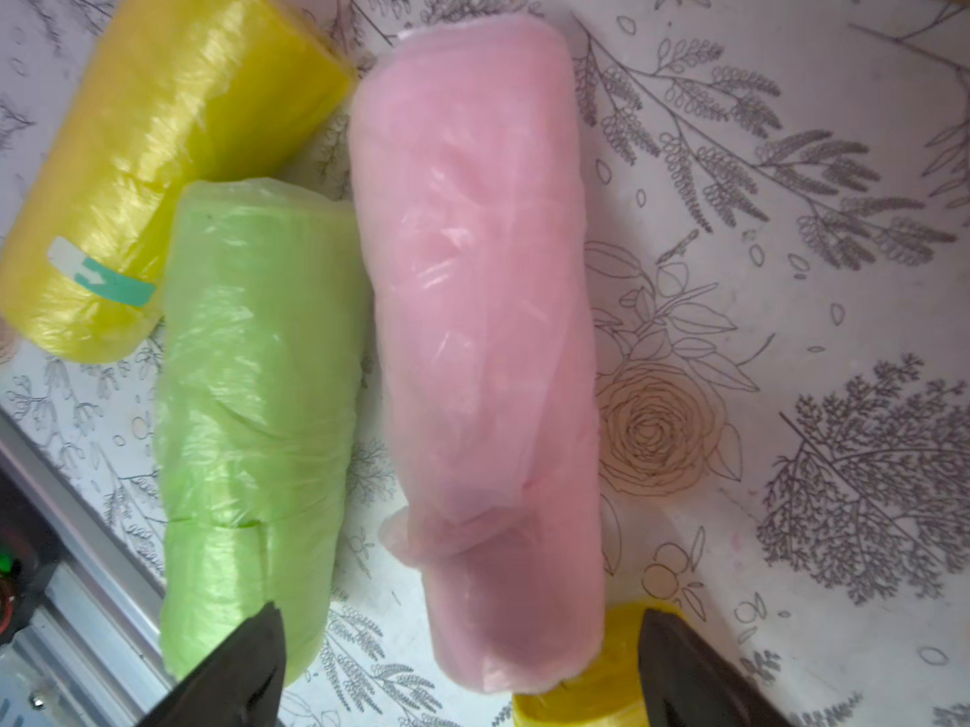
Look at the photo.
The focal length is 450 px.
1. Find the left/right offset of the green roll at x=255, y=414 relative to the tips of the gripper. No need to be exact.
Just about 2 inches left.
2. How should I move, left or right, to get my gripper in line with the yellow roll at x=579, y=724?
I'd say right.
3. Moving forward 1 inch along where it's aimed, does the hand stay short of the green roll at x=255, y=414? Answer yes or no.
yes
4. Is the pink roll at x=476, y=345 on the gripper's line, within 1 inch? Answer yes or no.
no
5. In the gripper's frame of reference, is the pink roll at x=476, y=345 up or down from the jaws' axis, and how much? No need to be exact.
You'd move 2 inches up.
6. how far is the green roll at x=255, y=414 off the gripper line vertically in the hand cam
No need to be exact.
1 inch up relative to the gripper axis.
